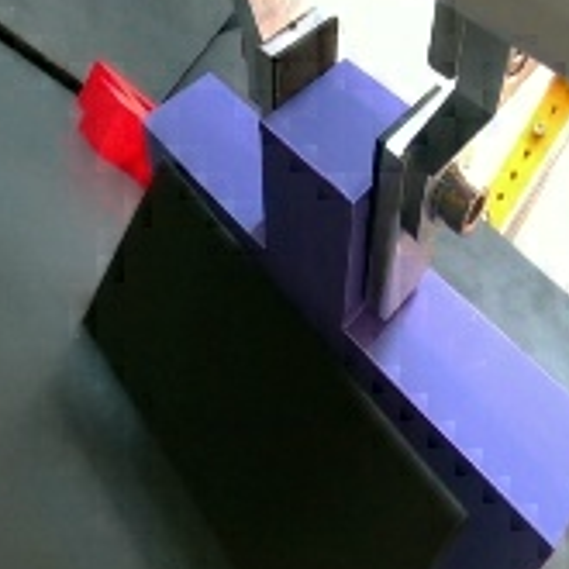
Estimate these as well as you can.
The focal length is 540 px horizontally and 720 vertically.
Q: Camera distance of pixel (50, 529)? Answer in centimetres. Just the number.
A: 10.7
Q: Pixel (401, 318) is how far from the camera? Answer in centimetres. Just the number.
A: 14.3
Q: Where along the depth axis is pixel (405, 287), counting from the camera? Answer in centimetres. Just the number.
A: 13.9
Q: Between pixel (36, 98) and pixel (53, 532), which is at greater depth?
A: pixel (36, 98)
Q: Using depth, how far is pixel (329, 346) from pixel (53, 532)? Answer in centimetres. Just the number.
A: 7.2
Q: How far away from the viewer does pixel (5, 281) sit? Answer in centimetres. Just the number.
A: 16.5
Q: What's the distance from my viewpoint to pixel (329, 346)? Answer in centimetres. Just the number.
A: 14.2
Q: Please estimate how far pixel (36, 98) lies from pixel (405, 287). Answer in centimetres. Just the number.
A: 29.7
